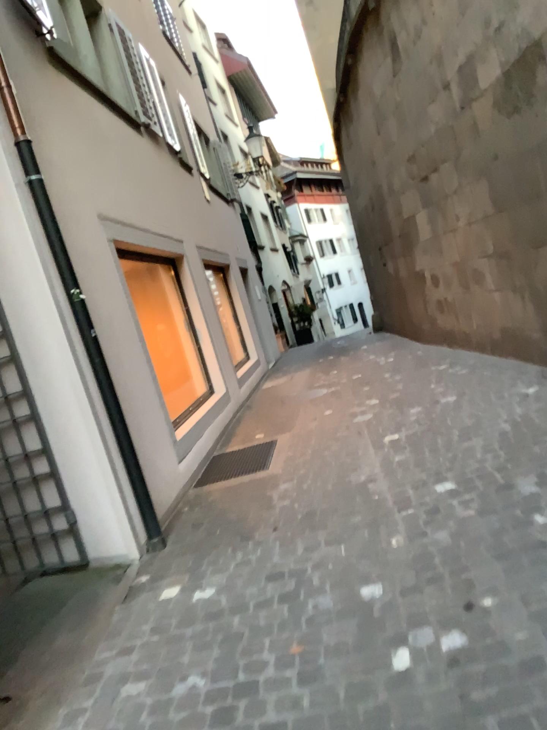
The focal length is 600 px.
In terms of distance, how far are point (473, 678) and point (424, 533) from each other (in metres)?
1.04

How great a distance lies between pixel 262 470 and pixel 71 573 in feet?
5.48

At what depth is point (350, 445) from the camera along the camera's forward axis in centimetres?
478

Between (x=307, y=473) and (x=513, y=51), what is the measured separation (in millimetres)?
3431

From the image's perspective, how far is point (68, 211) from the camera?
4.05 meters

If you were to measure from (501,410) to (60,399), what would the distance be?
303cm

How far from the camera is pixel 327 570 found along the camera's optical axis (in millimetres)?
2814

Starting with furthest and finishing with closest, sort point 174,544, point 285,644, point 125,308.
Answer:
1. point 125,308
2. point 174,544
3. point 285,644

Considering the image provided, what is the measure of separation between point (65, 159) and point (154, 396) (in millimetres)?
1820

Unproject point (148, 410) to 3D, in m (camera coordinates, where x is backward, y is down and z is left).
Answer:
(-4.48, 0.40, 0.92)

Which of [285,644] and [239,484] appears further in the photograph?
[239,484]

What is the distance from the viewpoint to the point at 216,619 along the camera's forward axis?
2.64 metres

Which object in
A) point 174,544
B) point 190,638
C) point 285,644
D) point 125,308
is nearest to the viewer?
point 285,644

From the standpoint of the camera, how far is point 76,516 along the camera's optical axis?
3633 millimetres

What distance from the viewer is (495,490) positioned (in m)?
3.11

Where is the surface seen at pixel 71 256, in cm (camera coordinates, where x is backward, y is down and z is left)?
(-390, -65, 130)

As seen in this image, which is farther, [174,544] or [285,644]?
[174,544]

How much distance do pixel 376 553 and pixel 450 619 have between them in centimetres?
67

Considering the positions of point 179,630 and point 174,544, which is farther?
point 174,544

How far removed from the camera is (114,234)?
16.0ft

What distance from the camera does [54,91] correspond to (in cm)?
443

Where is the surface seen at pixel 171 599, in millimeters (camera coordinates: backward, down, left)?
(-2951, 1185, 496)

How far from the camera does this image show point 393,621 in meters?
2.28
